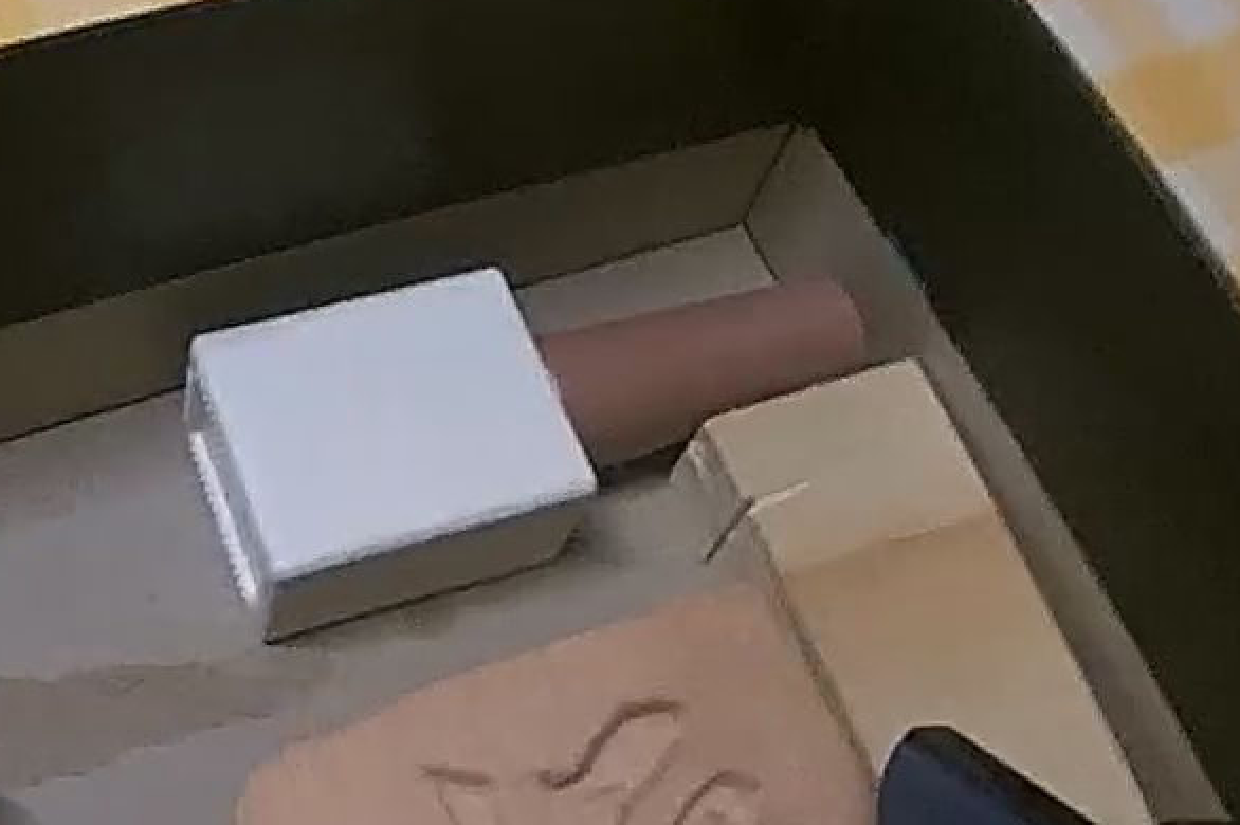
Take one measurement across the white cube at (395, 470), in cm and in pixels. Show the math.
Real size ≈ 3.7 cm
Edge pixels: (347, 300), (431, 597)
Size in the image = √((431 − 347)² + (597 − 300)²) = 309 px
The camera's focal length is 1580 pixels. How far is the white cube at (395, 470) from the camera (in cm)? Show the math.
Distance from the camera = focal length × real size ÷ size in the image = 1580 × 3.7 ÷ 309 = 18.9 cm
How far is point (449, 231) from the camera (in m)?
0.198
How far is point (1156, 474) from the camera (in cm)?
17.0
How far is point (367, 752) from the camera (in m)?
0.161
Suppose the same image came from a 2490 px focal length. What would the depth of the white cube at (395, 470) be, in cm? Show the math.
Distance from the camera = focal length × real size ÷ size in the image = 2490 × 3.7 ÷ 309 = 29.8 cm
